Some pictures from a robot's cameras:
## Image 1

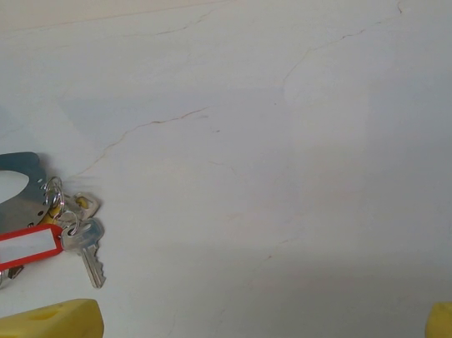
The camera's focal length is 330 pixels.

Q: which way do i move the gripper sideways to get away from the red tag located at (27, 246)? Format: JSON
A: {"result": "right"}
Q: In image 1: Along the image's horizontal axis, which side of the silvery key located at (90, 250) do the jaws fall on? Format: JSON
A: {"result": "right"}
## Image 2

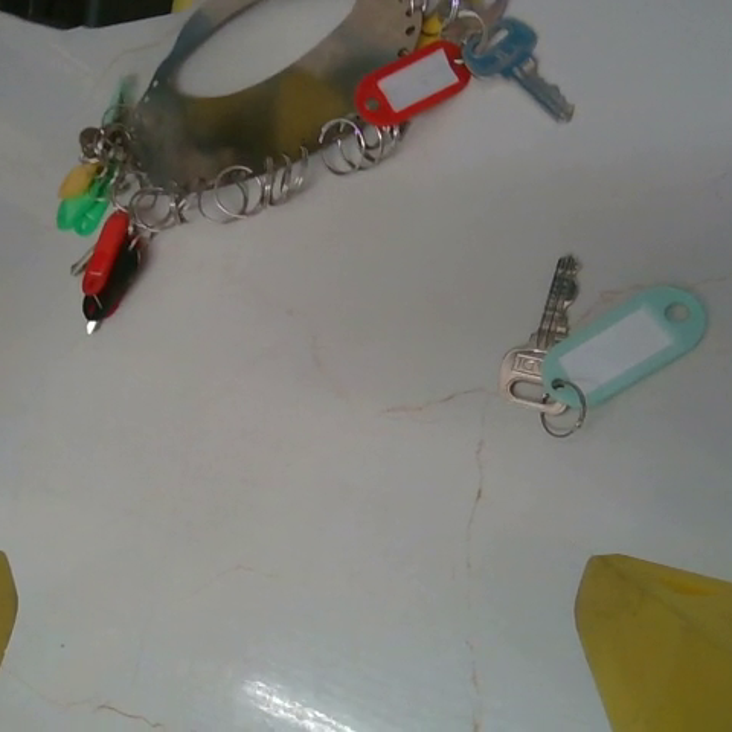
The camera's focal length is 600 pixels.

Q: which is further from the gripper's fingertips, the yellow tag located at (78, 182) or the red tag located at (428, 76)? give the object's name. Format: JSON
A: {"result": "yellow tag"}
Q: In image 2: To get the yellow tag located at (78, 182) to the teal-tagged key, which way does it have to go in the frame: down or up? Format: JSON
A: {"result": "down"}
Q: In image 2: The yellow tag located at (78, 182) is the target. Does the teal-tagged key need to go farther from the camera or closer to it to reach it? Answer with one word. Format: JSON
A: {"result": "farther"}
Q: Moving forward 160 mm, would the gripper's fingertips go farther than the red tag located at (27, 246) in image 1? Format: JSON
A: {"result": true}
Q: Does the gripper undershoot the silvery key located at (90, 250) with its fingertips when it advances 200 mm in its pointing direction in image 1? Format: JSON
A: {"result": false}
